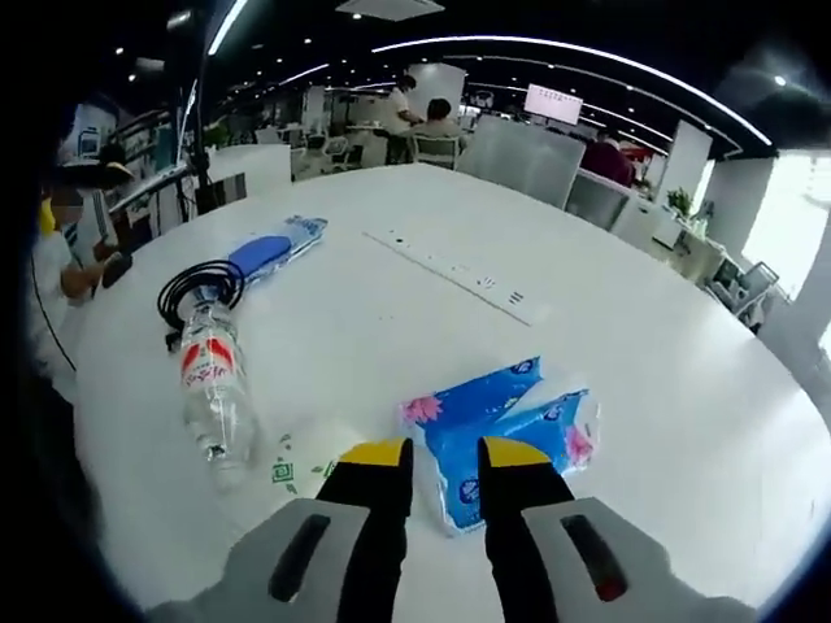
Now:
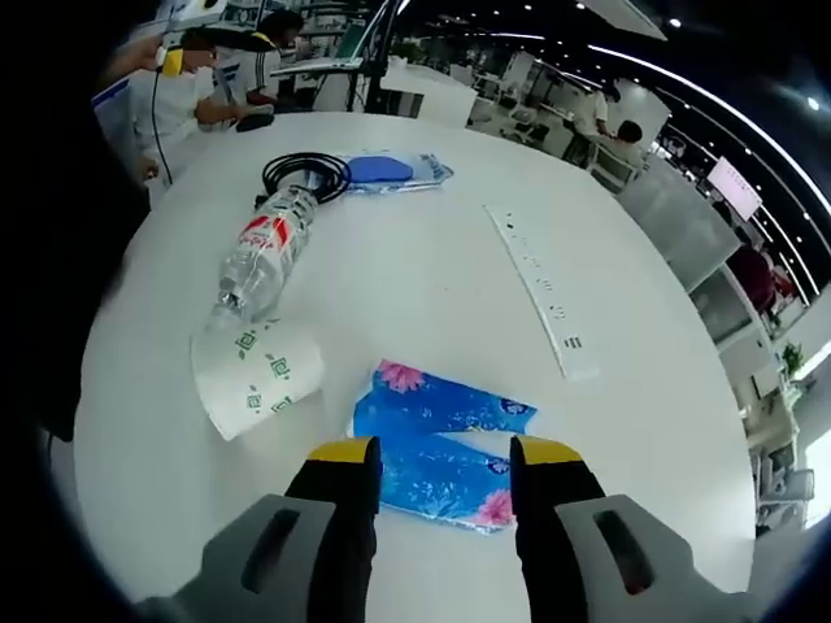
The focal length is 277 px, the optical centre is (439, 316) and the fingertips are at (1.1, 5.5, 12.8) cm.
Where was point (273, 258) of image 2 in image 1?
[232, 382]
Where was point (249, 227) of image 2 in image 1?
[186, 365]
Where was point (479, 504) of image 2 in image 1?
[563, 447]
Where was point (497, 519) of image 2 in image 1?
[582, 451]
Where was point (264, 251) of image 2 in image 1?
[218, 380]
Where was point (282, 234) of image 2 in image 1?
[223, 353]
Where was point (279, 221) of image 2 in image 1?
[211, 342]
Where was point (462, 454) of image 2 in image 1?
[524, 420]
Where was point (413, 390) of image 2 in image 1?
[440, 411]
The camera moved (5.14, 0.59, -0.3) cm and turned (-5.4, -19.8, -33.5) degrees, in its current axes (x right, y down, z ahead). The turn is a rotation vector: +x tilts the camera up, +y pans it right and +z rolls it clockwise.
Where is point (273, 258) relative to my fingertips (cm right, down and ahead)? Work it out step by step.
Same point in image 1: (232, 382)
Lens distortion: too large to triangulate
Depth by eye ≈ 19.2 cm
Right of the camera ≈ -13.5 cm
Down from the camera ≈ -4.7 cm
Offset = (right, down, depth) - fingertips = (-13.5, -4.7, 19.2) - (1.1, 5.5, 12.8) = (-14.6, -10.2, 6.4) cm
Would closing now pinch that exact spot? no
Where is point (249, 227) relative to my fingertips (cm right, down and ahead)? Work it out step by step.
Same point in image 1: (186, 365)
Lens distortion: too large to triangulate
Depth by eye ≈ 19.2 cm
Right of the camera ≈ -16.7 cm
Down from the camera ≈ -7.8 cm
Offset = (right, down, depth) - fingertips = (-16.7, -7.8, 19.2) - (1.1, 5.5, 12.8) = (-17.8, -13.3, 6.4) cm
Would closing now pinch that exact spot? no
